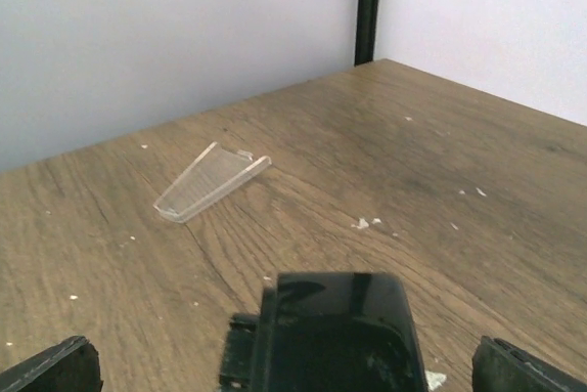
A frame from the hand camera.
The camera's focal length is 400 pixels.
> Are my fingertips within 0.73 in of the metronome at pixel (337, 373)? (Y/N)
N
